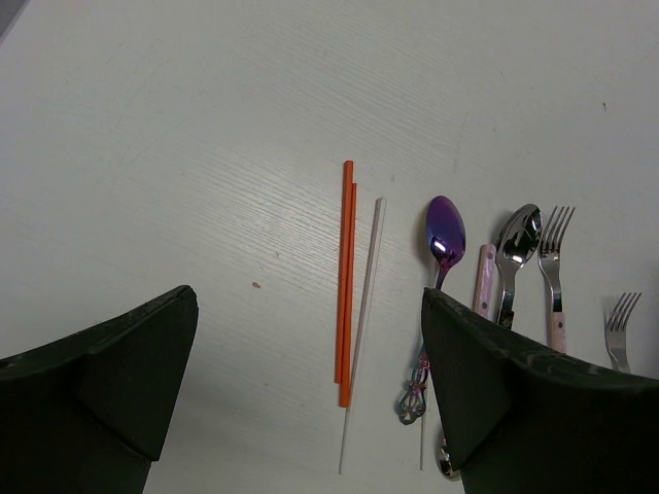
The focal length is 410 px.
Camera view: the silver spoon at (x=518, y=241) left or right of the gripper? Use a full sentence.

To center on the silver spoon at (x=518, y=241), the arm must translate right.

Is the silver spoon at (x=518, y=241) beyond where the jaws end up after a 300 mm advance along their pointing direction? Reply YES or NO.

NO

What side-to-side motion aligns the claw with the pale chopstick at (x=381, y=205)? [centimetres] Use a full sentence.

Relative to the jaws, the side-to-side position of the pale chopstick at (x=381, y=205) is 5.6 cm to the right.

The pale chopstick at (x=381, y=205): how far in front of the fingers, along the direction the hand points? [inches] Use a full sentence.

Looking down the gripper's axis, the fingertips are behind the pale chopstick at (x=381, y=205) by 6.9 in.

